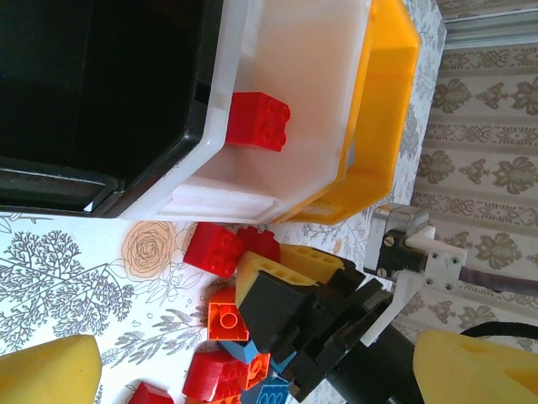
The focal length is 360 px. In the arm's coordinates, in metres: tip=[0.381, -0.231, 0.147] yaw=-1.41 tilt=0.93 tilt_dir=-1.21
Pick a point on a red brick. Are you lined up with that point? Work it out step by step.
Red brick: at (257, 119)
Where the gripper would land if lowered vertically: (42, 247)
Offset right in the image ~ 0.115 m
Offset up in the image ~ 0.056 m
Image right, in the arm's axes = (cos(yaw), sin(yaw)) = (cos(-1.41), sin(-1.41)) = (0.160, -0.987)
Image up, in the arm's axes = (-sin(yaw), cos(yaw)) = (0.987, 0.160)
Move = offset right * image right + offset up * image up = 0.115 * (0.160, -0.987) + 0.056 * (0.987, 0.160) = (0.074, -0.105) m
New position = tip + move = (0.381, -0.231) + (0.074, -0.105) = (0.455, -0.336) m
Length of the move = sqrt(0.074**2 + (-0.105)**2) = 0.128 m
Lined up (within 0.02 m)? 0.128 >= 0.02, so no
